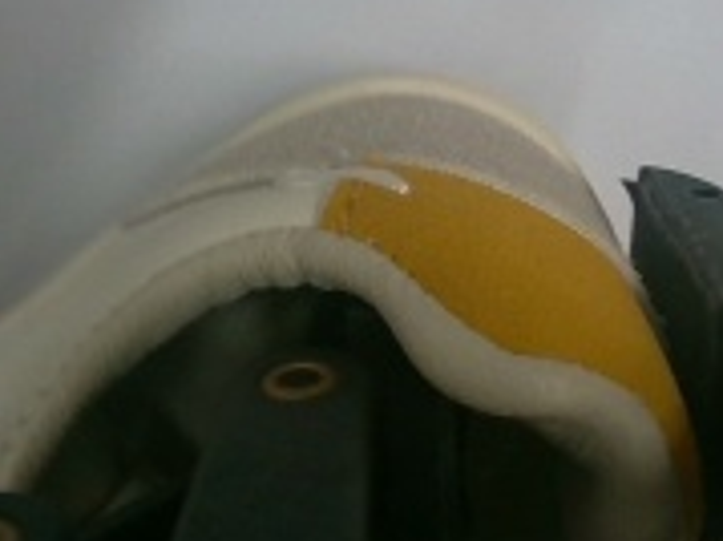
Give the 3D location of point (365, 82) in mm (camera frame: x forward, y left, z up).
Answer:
(124, -1, 27)

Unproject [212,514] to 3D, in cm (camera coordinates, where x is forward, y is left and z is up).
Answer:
(6.2, 1.0, -1.6)

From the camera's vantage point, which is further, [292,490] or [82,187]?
[82,187]

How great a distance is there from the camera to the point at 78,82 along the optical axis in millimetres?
121

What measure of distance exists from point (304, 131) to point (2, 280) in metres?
0.054

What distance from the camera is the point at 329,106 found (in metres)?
0.122

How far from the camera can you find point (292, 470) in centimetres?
6.5

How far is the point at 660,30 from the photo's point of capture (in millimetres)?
126

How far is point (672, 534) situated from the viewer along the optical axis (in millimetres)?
77

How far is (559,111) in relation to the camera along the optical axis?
0.417 feet

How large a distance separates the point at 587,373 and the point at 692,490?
0.015 meters

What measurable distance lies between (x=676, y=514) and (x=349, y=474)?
1.23 inches

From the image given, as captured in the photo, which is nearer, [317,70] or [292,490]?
[292,490]

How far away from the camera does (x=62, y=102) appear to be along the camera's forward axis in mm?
121

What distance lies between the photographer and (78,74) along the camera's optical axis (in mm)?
121

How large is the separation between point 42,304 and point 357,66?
0.169 ft

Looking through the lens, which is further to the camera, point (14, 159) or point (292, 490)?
point (14, 159)

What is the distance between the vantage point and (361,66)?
0.405ft

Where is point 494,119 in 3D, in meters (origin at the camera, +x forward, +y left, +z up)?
(0.124, -0.019, 0.022)

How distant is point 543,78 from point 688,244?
0.163 feet

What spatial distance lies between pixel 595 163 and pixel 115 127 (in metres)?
0.069
